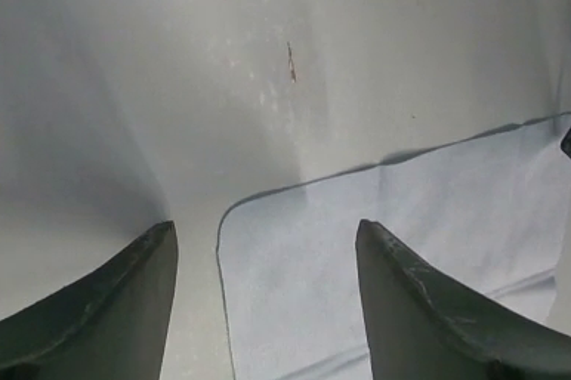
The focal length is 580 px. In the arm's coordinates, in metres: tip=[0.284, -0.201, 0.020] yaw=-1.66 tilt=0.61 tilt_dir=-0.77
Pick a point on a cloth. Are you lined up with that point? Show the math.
Cloth: at (428, 238)
Where the gripper would land if it went straight down: (245, 201)
Error right in the picture ~ 0.066 m
Error up in the picture ~ -0.029 m
Picture right, in the arm's axes = (cos(yaw), sin(yaw)) = (cos(-1.66), sin(-1.66)) = (-0.089, -0.996)
Picture up, in the arm's axes = (-sin(yaw), cos(yaw)) = (0.996, -0.089)
Move = error right * picture right + error up * picture up = 0.066 * (-0.089, -0.996) + (-0.029) * (0.996, -0.089) = (-0.035, -0.063) m
Goal = tip + move = (0.284, -0.201) + (-0.035, -0.063) = (0.249, -0.264) m
Length of the move = sqrt((-0.035)**2 + (-0.063)**2) = 0.072 m
Lined up (within 0.02 m)? 0.072 >= 0.02, so no
